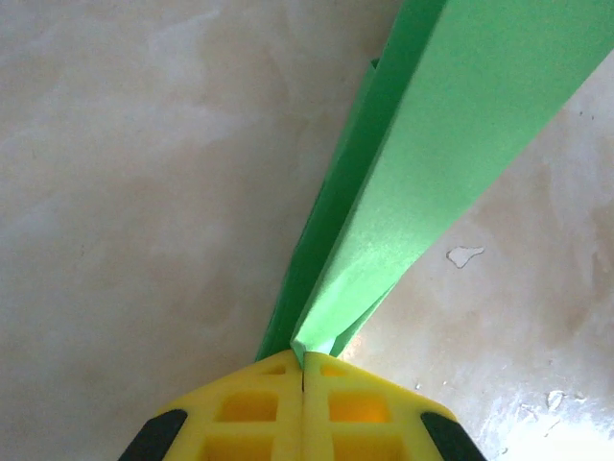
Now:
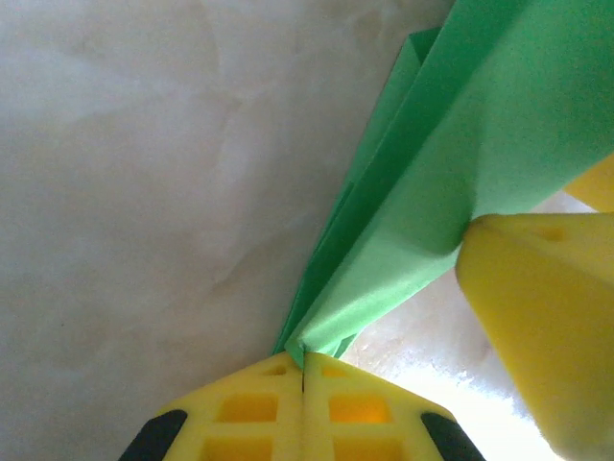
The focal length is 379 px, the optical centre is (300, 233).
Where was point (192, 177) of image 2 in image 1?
[281, 178]
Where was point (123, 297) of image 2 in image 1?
[243, 270]
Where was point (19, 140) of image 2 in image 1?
[172, 162]
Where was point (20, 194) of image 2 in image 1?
[174, 198]
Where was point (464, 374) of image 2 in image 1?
[554, 351]
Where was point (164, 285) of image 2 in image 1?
[271, 261]
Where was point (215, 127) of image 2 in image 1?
[293, 140]
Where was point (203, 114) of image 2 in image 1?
[284, 133]
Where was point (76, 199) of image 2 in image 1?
[207, 199]
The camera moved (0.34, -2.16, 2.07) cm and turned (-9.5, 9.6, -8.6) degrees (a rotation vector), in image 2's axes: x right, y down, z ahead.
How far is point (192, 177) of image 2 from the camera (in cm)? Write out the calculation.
Same point in image 1: (281, 178)
Lens distortion: small
Corrected for the turn = (281, 178) rotated by (9.5, -9.6, 8.6) degrees = (228, 102)
Shift in y = 102 - 177 = -75 px
Pixels from centre = 102 - 233 = -131 px
Depth = (focal length * move down - pixels from centre * move ahead) / shift = (379 * (-2.16) - (-131) * 2.07) / (-75) = (-818.64 - (-271.17)) / (-75) = -547.47 / (-75) = 7.3 cm
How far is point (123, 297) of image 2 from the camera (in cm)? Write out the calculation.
Same point in image 1: (243, 270)
Lens distortion: small
Corrected for the turn = (243, 270) rotated by (9.5, -9.6, 8.6) degrees = (176, 193)
Shift in y = 193 - 297 = -104 px
Pixels from centre = 193 - 233 = -40 px
Depth = (focal length * move down - pixels from centre * move ahead) / shift = (379 * (-2.16) - (-40) * 2.07) / (-104) = (-818.64 - (-82.8)) / (-104) = -735.84 / (-104) = 7.1 cm
